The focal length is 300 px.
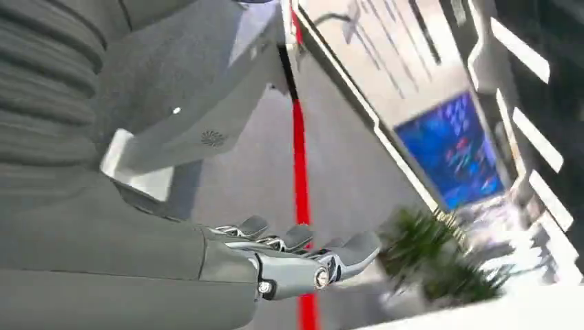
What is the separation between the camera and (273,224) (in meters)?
2.30

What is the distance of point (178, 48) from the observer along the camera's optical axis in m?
2.30

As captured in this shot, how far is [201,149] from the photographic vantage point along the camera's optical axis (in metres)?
1.19

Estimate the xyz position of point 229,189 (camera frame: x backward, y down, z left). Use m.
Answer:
(-2.056, 0.155, 0.433)

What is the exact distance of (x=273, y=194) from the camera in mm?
2505

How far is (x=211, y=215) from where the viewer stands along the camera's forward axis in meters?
1.79

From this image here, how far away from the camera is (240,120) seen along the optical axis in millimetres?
1106

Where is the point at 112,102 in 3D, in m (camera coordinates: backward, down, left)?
(-1.567, -0.341, 0.953)

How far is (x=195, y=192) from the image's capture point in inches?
70.06

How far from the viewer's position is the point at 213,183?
1951 millimetres

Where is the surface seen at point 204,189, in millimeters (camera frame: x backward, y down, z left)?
(-1851, 140, 549)

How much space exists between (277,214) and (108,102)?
4.624 feet

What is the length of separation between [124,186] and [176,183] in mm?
323

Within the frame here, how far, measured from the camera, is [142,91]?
178.5 cm
